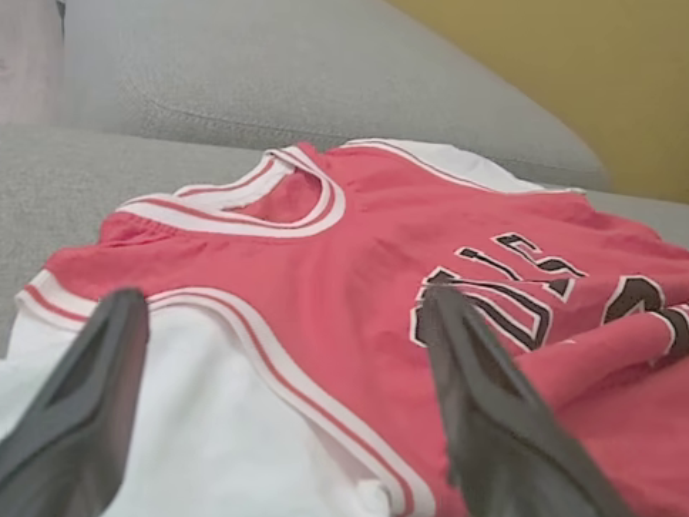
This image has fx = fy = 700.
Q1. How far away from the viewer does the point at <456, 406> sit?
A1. approx. 8.8 centimeters

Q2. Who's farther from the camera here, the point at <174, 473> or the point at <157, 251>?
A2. the point at <157, 251>

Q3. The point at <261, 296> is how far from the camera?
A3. approx. 24.8 centimeters

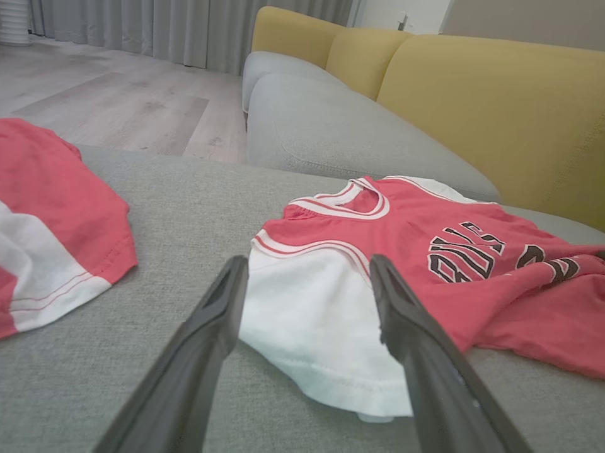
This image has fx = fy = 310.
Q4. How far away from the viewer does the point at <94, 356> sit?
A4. approx. 14.0 centimeters

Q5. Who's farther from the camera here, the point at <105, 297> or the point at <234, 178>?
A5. the point at <234, 178>

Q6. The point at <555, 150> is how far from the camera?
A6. approx. 65.7 centimeters

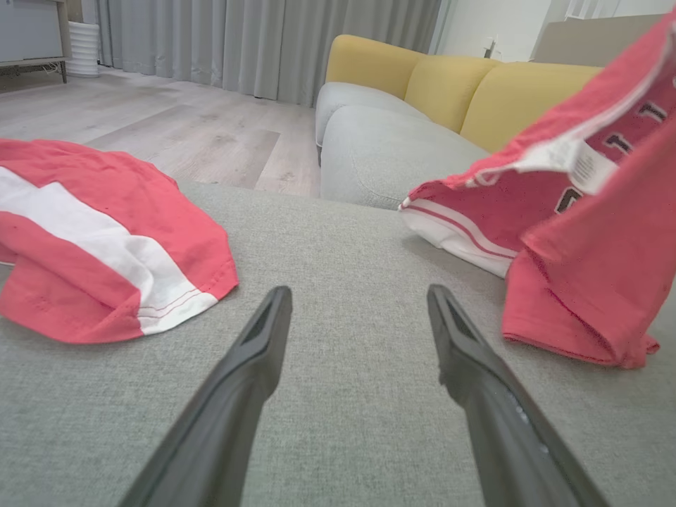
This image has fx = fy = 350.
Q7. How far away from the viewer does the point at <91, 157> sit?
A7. approx. 31.7 centimeters

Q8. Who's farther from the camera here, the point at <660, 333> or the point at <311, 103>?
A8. the point at <311, 103>

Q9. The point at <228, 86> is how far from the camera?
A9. approx. 335.2 centimeters

